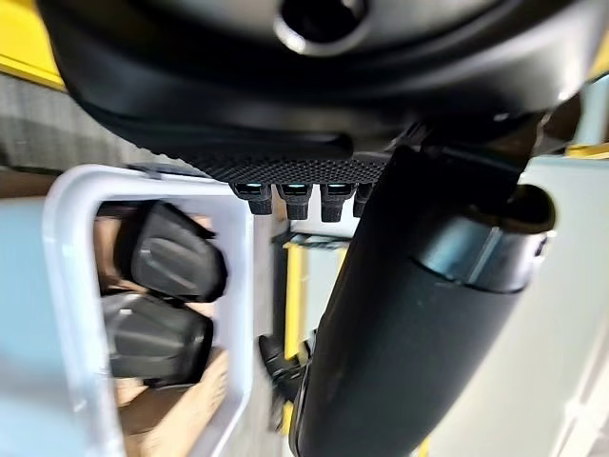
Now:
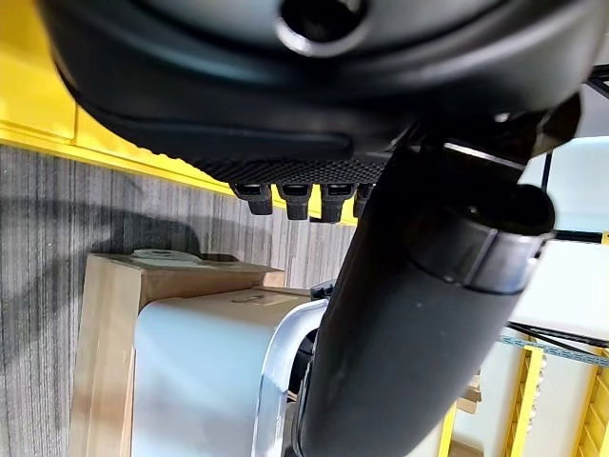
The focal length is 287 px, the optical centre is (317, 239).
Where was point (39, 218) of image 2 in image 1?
out of view
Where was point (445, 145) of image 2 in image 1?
on the gripper
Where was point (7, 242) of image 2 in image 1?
out of view
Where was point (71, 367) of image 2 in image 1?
out of view
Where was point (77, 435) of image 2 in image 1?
out of view
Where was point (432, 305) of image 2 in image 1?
on the gripper
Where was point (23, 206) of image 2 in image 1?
out of view
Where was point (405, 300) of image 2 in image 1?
on the gripper
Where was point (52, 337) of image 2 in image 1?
out of view
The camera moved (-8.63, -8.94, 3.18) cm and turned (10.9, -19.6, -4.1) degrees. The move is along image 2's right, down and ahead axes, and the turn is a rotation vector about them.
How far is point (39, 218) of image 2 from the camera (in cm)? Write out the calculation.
In image 1: out of view, so can't triangulate
Estimated depth: about 47.3 cm
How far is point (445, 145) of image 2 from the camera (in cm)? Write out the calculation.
In image 1: it moves with the camera, so can't triangulate
Estimated depth: about 5.7 cm
